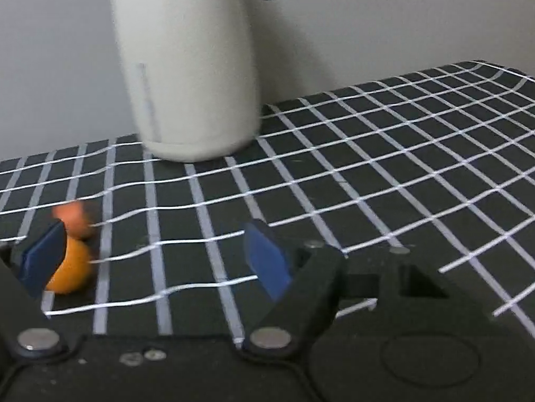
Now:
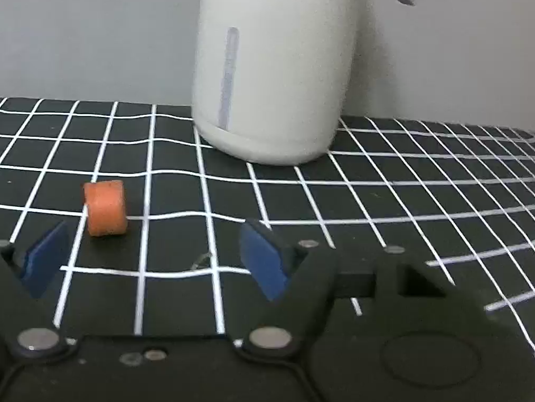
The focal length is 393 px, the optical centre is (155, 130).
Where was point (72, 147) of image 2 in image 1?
[53, 186]
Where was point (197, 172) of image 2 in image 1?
[143, 180]
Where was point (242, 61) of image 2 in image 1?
[156, 86]
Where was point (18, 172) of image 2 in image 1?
[15, 214]
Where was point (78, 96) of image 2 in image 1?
[53, 148]
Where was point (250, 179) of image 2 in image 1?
[186, 175]
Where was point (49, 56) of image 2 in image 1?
[23, 121]
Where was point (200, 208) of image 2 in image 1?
[148, 205]
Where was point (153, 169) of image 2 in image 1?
[112, 187]
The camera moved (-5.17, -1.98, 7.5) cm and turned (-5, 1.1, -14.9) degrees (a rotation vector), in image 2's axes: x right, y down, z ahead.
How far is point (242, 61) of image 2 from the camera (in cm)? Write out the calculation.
Same point in image 1: (156, 86)
Lens distortion: small
With the camera's turn undone = (156, 86) rotated by (5, -1.1, 14.9) degrees = (164, 52)
Disparity in x = 164 − 242 = -78 px
Pixels from centre = 164 − 155 = 9 px
Depth = (focal length × move right − pixels from centre × move ahead) / disparity = (393 × (-5.17) − 9 × 7.5) / (-78) = (-2031.81 − 67.5) / (-78) = -2099.31 / (-78) = 26.9 cm
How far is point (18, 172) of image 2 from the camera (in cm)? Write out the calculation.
Same point in image 1: (15, 214)
Lens distortion: too large to triangulate
Depth by eye ≈ 27.4 cm
